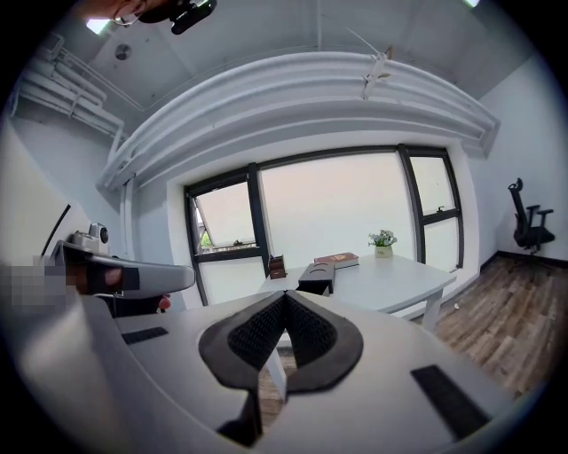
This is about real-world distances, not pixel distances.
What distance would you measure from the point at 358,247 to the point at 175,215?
1976 millimetres

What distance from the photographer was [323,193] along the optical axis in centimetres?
126.9

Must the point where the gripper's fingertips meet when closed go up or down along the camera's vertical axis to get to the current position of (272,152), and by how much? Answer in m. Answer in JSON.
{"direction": "up", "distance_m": 0.741}

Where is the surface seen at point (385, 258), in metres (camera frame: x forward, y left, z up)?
(0.740, -0.647, -0.206)

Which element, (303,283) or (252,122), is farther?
(252,122)

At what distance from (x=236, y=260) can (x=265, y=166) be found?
103.9cm

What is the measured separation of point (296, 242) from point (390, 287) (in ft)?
3.067

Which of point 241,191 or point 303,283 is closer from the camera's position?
point 303,283

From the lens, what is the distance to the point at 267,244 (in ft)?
4.125

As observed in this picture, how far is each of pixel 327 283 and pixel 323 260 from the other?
1.148 feet

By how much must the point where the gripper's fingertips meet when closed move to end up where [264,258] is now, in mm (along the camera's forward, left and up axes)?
(1153, 202, -253)

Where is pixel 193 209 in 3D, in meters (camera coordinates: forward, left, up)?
(1.440, 1.133, 0.209)

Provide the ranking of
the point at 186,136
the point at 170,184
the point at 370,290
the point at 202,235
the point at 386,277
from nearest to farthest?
1. the point at 370,290
2. the point at 386,277
3. the point at 186,136
4. the point at 170,184
5. the point at 202,235

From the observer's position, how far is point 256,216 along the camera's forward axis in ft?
4.149

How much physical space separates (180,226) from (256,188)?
985mm

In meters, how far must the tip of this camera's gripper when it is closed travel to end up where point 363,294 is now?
0.508

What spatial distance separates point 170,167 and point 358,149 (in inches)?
79.95

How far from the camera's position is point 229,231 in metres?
1.465

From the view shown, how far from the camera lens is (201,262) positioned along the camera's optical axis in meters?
1.422

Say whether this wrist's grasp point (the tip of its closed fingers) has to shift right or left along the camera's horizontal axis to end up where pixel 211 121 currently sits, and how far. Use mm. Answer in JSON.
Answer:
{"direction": "left", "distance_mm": 557}

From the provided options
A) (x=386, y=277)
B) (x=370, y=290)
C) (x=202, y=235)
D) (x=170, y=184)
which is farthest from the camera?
(x=202, y=235)

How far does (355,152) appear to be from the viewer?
1.192 metres

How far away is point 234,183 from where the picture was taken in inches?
52.43

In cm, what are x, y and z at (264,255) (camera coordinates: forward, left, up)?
(125.7, 20.0, -27.9)

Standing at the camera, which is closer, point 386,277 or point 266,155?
point 386,277

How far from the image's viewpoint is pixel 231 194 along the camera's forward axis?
1424 mm

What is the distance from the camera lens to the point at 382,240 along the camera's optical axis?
756mm
